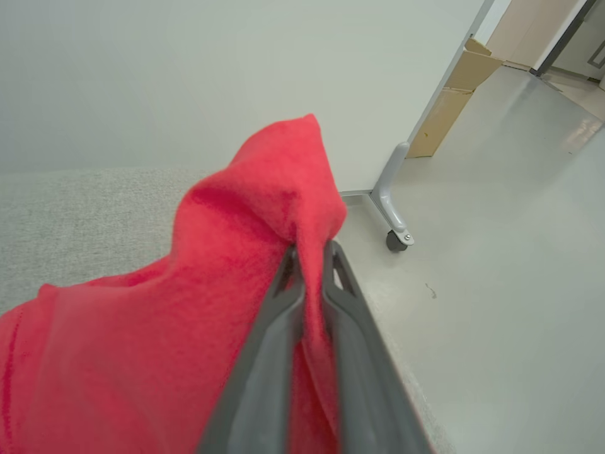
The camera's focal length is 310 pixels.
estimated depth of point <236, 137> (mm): 617
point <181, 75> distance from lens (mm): 497
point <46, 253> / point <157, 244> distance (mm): 76
